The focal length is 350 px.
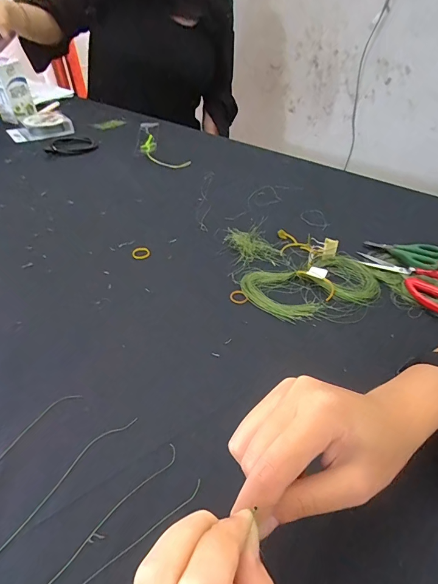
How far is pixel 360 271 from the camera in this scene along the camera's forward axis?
1.385ft

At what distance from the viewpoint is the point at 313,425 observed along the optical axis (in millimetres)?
155

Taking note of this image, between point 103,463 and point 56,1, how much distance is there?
125.3cm

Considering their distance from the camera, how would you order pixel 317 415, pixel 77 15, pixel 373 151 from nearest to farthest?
pixel 317 415, pixel 77 15, pixel 373 151

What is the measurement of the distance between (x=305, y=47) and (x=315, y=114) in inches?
7.64

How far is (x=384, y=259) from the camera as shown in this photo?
1.433 ft

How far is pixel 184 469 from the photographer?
24.9cm

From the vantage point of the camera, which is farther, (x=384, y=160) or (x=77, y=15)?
(x=384, y=160)

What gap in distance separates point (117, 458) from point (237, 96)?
1.48 meters

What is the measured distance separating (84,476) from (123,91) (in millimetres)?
1217

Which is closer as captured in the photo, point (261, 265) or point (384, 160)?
point (261, 265)

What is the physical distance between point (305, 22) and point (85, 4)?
643 mm

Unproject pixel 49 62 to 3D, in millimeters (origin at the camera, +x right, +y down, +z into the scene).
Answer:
(-489, -660, 1139)

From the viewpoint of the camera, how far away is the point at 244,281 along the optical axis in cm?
41.4

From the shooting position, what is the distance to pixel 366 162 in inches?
50.11

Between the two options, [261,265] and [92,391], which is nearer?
[92,391]

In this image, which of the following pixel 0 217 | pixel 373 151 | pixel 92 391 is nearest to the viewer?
pixel 92 391

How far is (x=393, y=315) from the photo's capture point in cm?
36.3

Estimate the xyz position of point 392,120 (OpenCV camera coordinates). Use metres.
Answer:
(0.519, -0.507, 1.077)

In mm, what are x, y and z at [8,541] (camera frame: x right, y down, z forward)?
(-131, 156, 216)

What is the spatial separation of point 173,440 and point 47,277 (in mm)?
264

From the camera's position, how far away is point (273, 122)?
1.41 m

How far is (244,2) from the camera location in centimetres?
129.1
